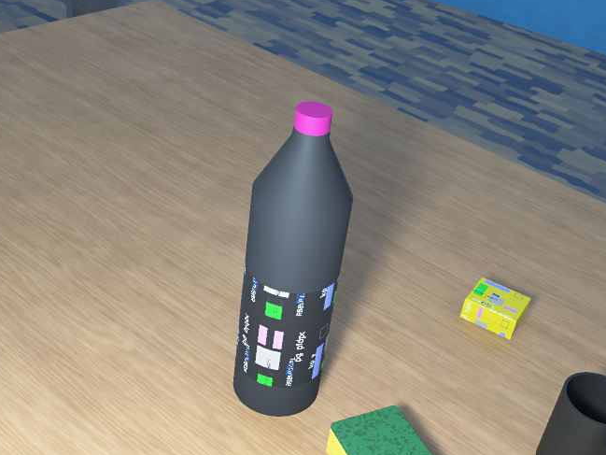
Relative to the mug at pixel [584, 441], how far back does the point at [348, 256] sit?
0.311 m, approximately.
What is the depth value of the box at pixel [495, 307]?
0.932 m, roughly.
For the log: distance between the box at pixel [495, 307] and the bottle at pixel [291, 268]?
~0.339 m
Estimate the camera's range to the bottle at pixel [291, 268].
Close to 0.692 m.
Depth of the point at [476, 319] from the viewer?
The point at [476, 319] sits about 0.943 m away.
Where along the depth axis is the point at [464, 439], counting from the camera?
Estimated at 0.796 m.
Which is farther out, the point at [331, 251] or the point at [411, 384]?
The point at [411, 384] is deeper.
